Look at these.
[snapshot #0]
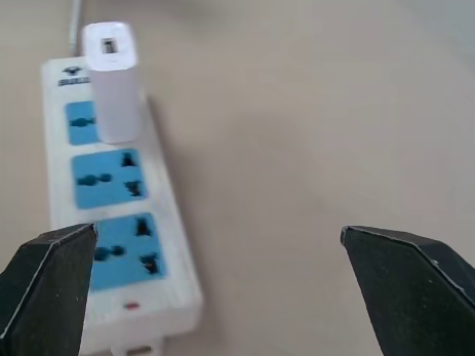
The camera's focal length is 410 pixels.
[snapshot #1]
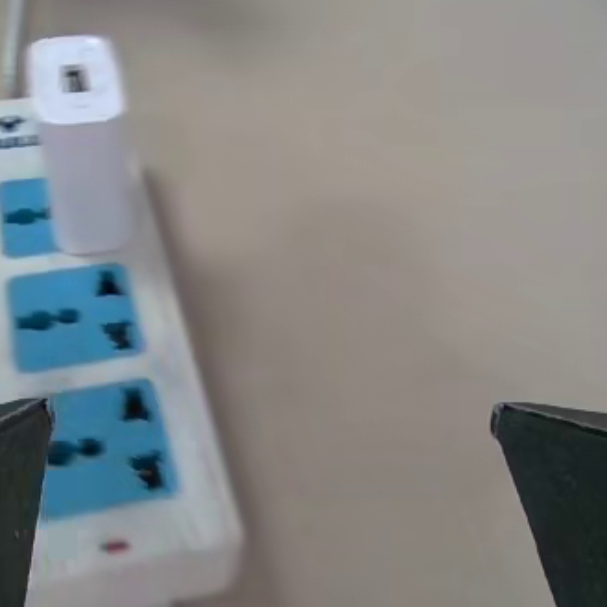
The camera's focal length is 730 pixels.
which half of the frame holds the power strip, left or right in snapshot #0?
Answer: left
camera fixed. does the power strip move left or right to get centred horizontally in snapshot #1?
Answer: right
